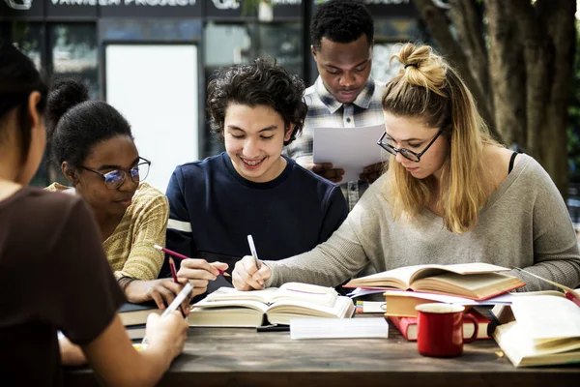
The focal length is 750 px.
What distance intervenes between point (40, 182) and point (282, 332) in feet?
28.1

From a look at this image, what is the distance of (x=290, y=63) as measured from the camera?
34.9 ft

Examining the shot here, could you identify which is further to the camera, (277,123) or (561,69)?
(561,69)

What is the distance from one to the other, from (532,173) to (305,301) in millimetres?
1061

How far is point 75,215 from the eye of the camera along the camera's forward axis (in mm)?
1486

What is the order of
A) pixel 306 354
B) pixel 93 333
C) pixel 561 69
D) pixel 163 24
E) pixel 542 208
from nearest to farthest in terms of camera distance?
pixel 93 333 < pixel 306 354 < pixel 542 208 < pixel 561 69 < pixel 163 24

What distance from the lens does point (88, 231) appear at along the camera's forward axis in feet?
4.95

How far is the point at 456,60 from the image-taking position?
5.28m

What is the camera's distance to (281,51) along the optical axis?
34.8 ft

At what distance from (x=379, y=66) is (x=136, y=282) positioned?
26.4ft

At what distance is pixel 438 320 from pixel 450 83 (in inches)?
44.3

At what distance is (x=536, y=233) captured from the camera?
283cm

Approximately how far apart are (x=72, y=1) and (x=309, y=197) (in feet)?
27.3

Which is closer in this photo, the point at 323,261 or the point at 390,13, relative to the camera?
the point at 323,261

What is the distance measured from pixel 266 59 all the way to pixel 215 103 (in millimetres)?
313

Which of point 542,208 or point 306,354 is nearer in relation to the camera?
point 306,354

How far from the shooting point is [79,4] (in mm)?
10320

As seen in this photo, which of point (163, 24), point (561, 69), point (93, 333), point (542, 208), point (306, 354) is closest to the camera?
point (93, 333)

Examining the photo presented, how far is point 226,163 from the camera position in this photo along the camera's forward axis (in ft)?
10.2

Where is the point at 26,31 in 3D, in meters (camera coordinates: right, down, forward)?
(-3.60, -2.21, 10.32)

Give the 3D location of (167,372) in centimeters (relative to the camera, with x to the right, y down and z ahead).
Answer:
(-30, 44, 185)

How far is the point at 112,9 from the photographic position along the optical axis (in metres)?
10.3

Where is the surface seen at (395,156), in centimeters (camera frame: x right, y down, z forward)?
(41, -14, 291)
